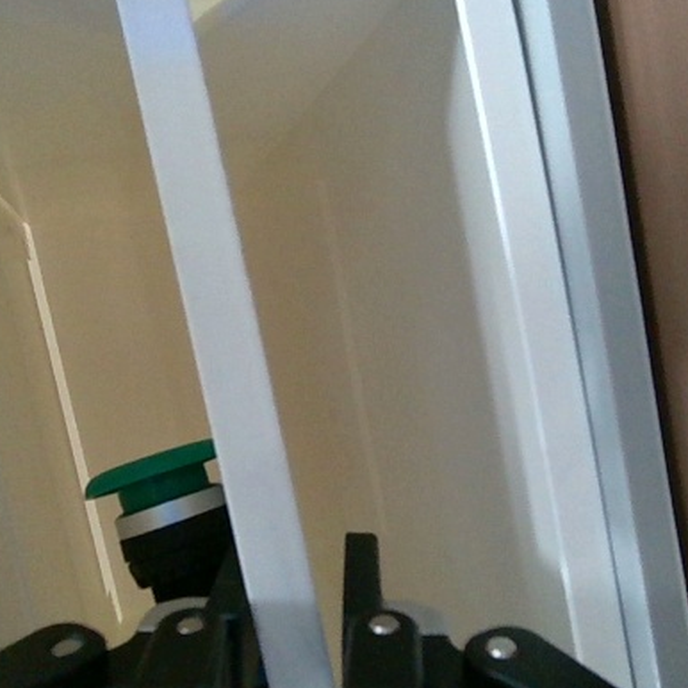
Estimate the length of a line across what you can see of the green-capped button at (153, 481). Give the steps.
Actual span ≈ 1.3 cm
Endpoints: (145, 458), (160, 502)
Span in the image = √((160 - 145)² + (502 - 458)²) = 46 px
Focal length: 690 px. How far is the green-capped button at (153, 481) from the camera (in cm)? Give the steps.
Distance from the camera = focal length · actual span / span in the image = 690 · 1.3 / 46 = 19.5 cm
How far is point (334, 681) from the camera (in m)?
0.134
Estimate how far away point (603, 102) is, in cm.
14.4
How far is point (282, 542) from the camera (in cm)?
12.9
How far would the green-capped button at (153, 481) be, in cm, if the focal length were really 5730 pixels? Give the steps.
Distance from the camera = focal length · actual span / span in the image = 5730 · 1.3 / 46 = 161.9 cm
